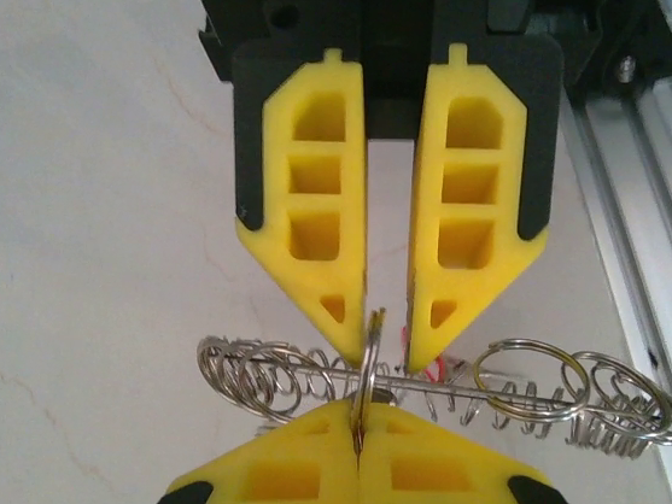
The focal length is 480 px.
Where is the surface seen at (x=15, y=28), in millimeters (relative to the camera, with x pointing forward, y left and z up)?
(547, 364, 254)

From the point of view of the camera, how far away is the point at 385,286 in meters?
0.31

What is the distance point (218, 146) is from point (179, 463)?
24.1cm

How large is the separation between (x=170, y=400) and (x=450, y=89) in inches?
11.99

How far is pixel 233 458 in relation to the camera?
7.0 cm

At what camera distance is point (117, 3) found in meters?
0.51

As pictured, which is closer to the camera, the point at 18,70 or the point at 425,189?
the point at 425,189

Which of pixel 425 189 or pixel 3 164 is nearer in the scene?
pixel 425 189

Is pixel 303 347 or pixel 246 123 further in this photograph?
pixel 303 347

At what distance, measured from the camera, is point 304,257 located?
0.354ft

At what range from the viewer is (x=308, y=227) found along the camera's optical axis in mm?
100

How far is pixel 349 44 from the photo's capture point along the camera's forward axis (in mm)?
97

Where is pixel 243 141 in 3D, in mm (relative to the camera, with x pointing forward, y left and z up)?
(97, 19, 22)

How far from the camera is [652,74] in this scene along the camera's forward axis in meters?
0.29

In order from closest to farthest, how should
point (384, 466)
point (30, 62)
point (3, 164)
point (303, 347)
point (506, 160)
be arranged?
point (384, 466) → point (506, 160) → point (303, 347) → point (3, 164) → point (30, 62)

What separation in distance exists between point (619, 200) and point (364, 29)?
244 mm

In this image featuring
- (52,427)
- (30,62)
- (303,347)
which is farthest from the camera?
(30,62)

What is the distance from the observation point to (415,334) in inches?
3.75

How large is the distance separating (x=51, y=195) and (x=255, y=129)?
1.364ft

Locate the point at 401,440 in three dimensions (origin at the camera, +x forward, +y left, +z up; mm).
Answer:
(74, -10, -30)

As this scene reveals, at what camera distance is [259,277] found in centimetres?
34.1

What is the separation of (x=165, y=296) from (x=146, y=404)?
0.256 feet

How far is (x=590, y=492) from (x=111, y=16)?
1.920ft
